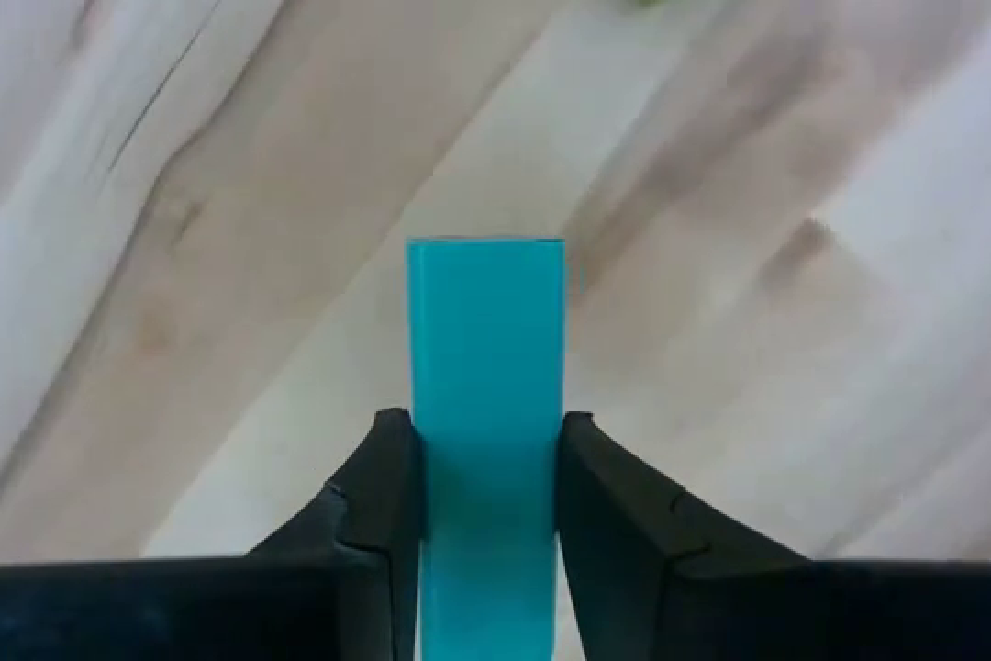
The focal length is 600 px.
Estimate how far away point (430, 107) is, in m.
0.155
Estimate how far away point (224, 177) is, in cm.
16.0
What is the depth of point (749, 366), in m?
0.174
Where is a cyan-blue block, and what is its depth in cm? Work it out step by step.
Location: (489, 305)
Edge pixels: (424, 449), (555, 449)
Size in pixels = 555 - 424 = 131 px
Real size ≈ 2.1 cm
Distance from the camera = focal length · real size / size in pixels = 600 · 2.1 / 131 = 9.6 cm
